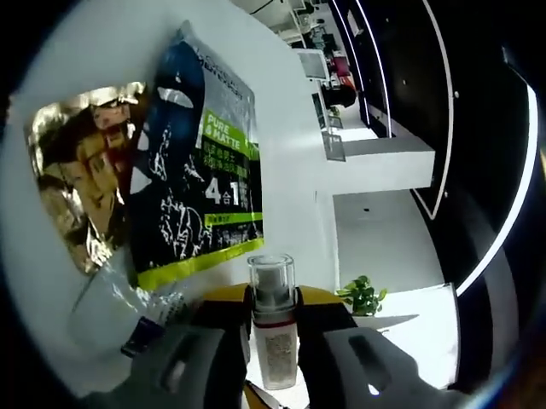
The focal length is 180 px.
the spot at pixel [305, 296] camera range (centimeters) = 9
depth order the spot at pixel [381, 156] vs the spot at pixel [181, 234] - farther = spot at pixel [381, 156]
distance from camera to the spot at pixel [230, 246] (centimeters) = 12
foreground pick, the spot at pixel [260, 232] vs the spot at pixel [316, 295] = spot at pixel [316, 295]
